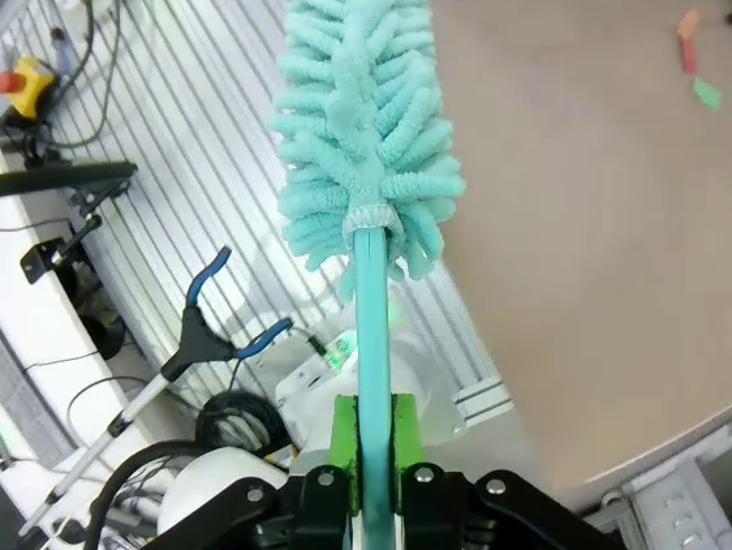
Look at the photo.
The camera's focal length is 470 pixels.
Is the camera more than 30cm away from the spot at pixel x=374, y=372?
no
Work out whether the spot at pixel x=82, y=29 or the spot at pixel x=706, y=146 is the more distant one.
the spot at pixel x=82, y=29
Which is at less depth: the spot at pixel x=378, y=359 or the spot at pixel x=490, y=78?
the spot at pixel x=378, y=359
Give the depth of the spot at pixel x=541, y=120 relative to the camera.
39.5cm
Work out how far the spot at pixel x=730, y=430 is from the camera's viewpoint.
125.2cm
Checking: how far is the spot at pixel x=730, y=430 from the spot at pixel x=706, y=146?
147.8cm
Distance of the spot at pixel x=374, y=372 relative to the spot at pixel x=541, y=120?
35.2cm
